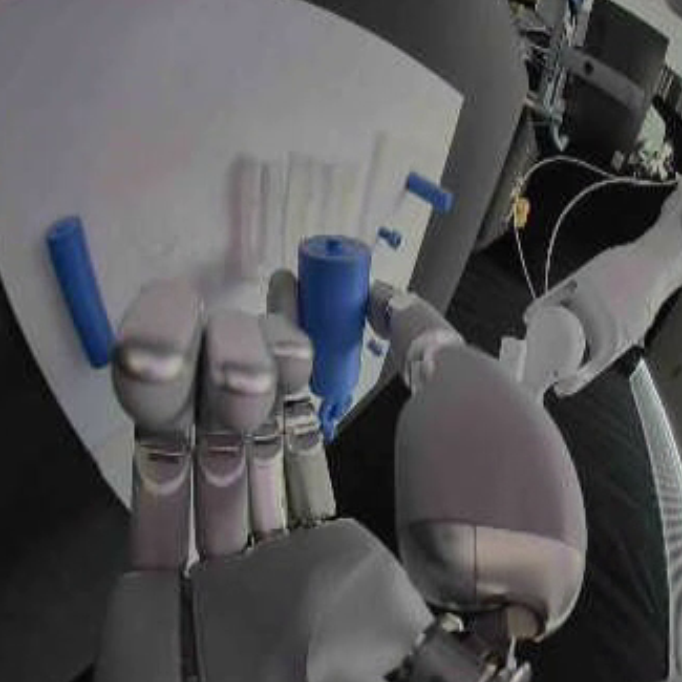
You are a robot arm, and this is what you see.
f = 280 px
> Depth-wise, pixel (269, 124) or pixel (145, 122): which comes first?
Pixel (145, 122)
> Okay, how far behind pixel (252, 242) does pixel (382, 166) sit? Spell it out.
Five centimetres
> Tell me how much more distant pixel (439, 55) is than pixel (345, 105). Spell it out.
Four centimetres
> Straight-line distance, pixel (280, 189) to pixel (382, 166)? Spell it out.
Ten centimetres
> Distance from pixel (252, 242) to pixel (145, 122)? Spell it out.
Eight centimetres
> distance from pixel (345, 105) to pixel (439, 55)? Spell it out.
Thirteen centimetres
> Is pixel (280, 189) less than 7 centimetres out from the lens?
No
